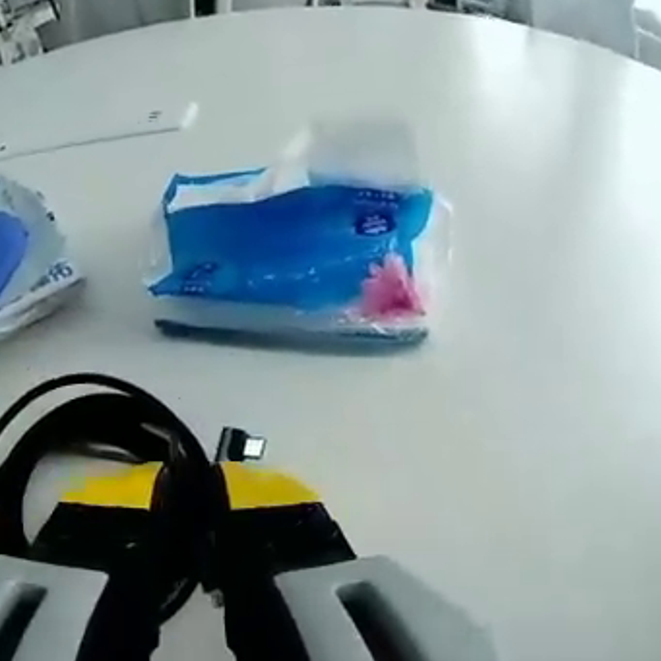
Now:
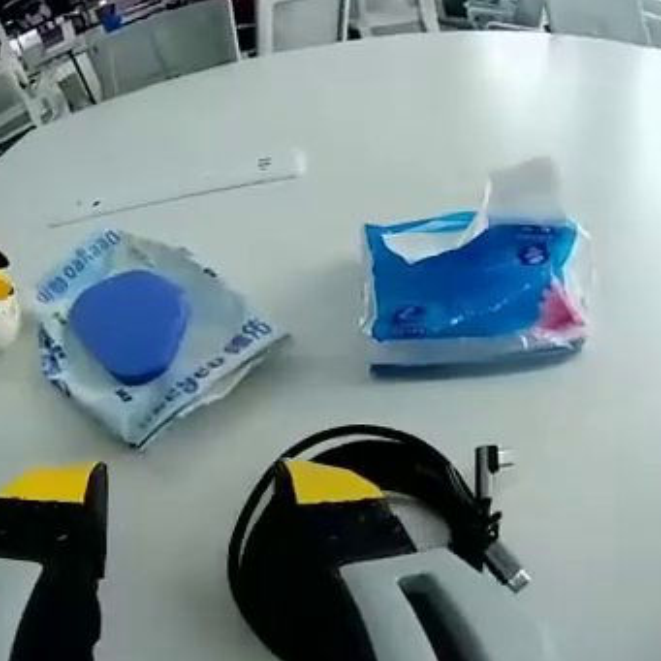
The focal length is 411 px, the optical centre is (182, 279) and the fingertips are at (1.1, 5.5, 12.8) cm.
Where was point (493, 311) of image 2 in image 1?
[297, 279]
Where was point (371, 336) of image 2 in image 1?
[149, 288]
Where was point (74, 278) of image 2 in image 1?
out of view
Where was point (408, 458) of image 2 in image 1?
[135, 414]
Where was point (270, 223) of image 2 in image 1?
[132, 174]
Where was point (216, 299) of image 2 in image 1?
[45, 241]
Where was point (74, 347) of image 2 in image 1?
out of view
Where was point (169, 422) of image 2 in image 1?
out of view
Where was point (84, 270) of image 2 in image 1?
out of view
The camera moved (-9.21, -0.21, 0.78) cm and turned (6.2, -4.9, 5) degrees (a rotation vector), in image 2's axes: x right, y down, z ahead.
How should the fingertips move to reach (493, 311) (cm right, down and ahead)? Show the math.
Same point in image 1: (297, 279)
Lens distortion: too large to triangulate
Estimated depth ≈ 16.8 cm
Right of the camera ≈ 16.1 cm
Down from the camera ≈ 1.6 cm
From the fingertips = (right, down, depth) − fingertips = (16.1, 1.6, 16.8) − (1.1, 5.5, 12.8) = (15.0, -3.9, 4.0) cm
Would the fingertips close on that exact spot? no
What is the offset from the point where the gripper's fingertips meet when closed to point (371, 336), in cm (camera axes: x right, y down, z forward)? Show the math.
Same point in image 1: (149, 288)
Lens distortion: too large to triangulate
Estimated depth ≈ 19.3 cm
Right of the camera ≈ 9.6 cm
Down from the camera ≈ 2.9 cm
From the fingertips = (right, down, depth) − fingertips = (9.6, 2.9, 19.3) − (1.1, 5.5, 12.8) = (8.5, -2.6, 6.5) cm
Would the fingertips close on that exact spot? no
